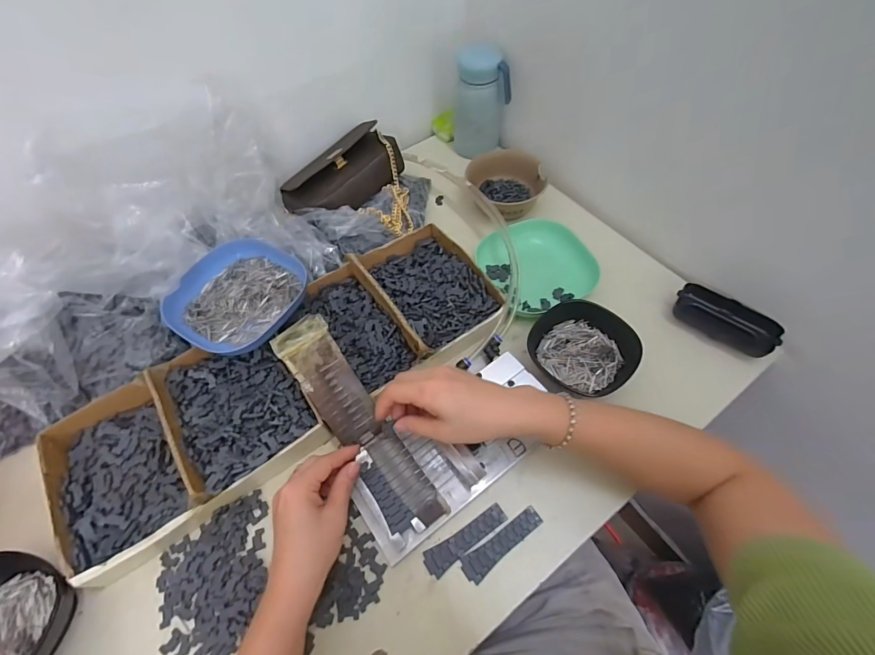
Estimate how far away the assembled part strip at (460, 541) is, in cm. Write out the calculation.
Endpoints: (427, 569), (499, 506)
Actual span ~ 8.9 cm
Apparent span = sqrt((499 - 427)**2 + (569 - 506)**2) = 96 px
Focal length ~ 410 px
Depth = focal length * actual span / apparent span = 410 * 8.9 / 96 = 38.0 cm
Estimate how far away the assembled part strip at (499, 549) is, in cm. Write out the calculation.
Endpoints: (465, 576), (534, 509)
Actual span ~ 8.9 cm
Apparent span = sqrt((534 - 465)**2 + (576 - 509)**2) = 96 px
Depth = focal length * actual span / apparent span = 410 * 8.9 / 96 = 38.0 cm
